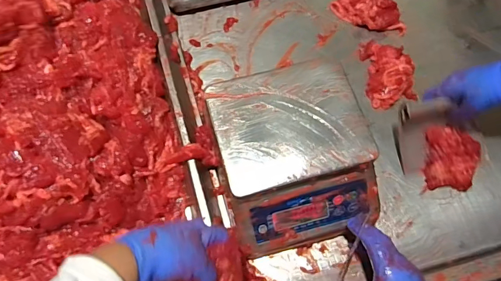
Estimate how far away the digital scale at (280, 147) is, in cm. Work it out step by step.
Edge pixels: (276, 68), (321, 241)
Actual span ≈ 28.0 cm
Span in pixels = sqrt((321 - 276)^2 + (241 - 68)^2) = 179 px
Focal length ≈ 400 px
Depth = focal length * actual span / span in pixels = 400 * 28.0 / 179 = 62.6 cm
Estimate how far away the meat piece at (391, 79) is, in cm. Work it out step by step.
Edge pixels: (386, 44), (386, 109)
Actual span ≈ 12.2 cm
Span in pixels = 109 - 44 = 65 px
Depth = focal length * actual span / span in pixels = 400 * 12.2 / 65 = 75.1 cm
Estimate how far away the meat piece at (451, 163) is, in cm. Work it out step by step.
Edge pixels: (452, 127), (452, 188)
Actual span ≈ 10.4 cm
Span in pixels = 188 - 127 = 61 px
Depth = focal length * actual span / span in pixels = 400 * 10.4 / 61 = 68.2 cm
